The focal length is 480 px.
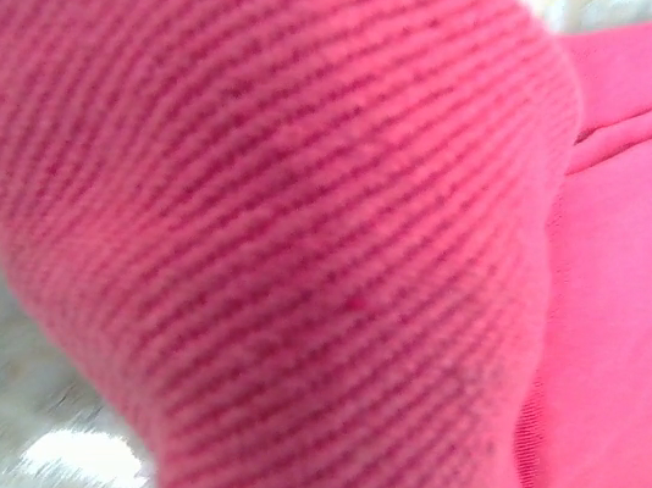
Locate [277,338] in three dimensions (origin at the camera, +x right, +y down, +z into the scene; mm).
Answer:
(-5, 10, 49)

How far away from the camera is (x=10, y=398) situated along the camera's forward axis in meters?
0.090

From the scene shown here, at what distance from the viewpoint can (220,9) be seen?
4.8 cm

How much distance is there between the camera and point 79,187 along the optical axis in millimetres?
56

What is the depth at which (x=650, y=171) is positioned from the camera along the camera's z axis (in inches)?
6.18

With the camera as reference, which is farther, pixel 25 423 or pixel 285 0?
pixel 25 423

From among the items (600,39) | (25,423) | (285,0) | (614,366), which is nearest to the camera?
(285,0)

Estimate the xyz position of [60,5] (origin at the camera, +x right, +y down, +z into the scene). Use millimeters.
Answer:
(-29, -26, 52)

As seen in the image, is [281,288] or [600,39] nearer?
[281,288]

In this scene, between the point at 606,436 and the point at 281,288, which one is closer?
the point at 281,288

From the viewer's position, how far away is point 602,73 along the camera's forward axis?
0.142m

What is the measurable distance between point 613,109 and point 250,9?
13.6cm

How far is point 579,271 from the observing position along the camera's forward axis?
15.7 centimetres

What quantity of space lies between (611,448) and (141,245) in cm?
19.6

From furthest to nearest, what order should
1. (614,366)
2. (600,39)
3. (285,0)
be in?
(614,366)
(600,39)
(285,0)

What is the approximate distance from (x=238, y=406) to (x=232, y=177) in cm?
2.4

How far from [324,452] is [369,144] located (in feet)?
0.106

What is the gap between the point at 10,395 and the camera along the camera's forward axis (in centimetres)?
9.0

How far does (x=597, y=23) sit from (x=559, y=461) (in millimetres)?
147

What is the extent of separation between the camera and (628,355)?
0.174 metres

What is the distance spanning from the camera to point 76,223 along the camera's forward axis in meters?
0.057

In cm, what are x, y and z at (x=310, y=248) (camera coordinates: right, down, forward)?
(-0.2, 0.0, 4.9)

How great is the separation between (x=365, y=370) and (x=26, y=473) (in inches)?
3.42
